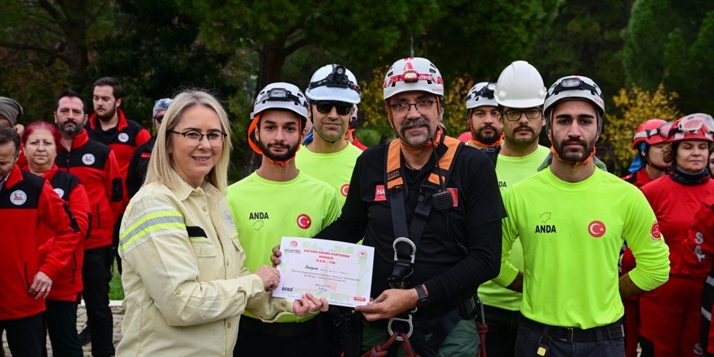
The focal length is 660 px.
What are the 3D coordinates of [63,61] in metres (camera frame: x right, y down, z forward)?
(-10.96, -4.37, 24.67)

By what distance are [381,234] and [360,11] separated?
486 inches

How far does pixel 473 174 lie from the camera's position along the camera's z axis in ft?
12.4

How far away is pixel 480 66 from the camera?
18.9m

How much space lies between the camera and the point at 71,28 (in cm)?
2208

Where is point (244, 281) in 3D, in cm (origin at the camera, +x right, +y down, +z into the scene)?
(-62, 57, 362)

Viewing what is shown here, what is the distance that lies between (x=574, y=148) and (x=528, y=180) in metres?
0.38

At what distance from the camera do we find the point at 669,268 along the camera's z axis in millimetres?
4055

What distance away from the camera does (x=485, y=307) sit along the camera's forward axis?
501cm

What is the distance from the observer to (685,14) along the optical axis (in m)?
26.0

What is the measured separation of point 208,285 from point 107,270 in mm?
4638

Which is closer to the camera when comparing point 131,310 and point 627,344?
point 131,310

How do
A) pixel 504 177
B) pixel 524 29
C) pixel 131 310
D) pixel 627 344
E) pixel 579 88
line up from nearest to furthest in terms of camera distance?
1. pixel 131 310
2. pixel 579 88
3. pixel 504 177
4. pixel 627 344
5. pixel 524 29

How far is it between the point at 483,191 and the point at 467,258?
391 millimetres

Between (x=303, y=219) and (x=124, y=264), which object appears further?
(x=303, y=219)

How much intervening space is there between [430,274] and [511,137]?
6.52 ft

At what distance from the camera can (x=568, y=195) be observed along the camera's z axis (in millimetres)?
4062

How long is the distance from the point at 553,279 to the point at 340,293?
1.28 metres

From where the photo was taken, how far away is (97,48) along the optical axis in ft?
64.3

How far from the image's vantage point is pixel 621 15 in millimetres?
35781

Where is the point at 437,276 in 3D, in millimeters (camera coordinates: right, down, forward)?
(442, 541, 3646)

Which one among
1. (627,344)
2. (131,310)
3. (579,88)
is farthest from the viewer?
(627,344)

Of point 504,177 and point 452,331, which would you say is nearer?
point 452,331
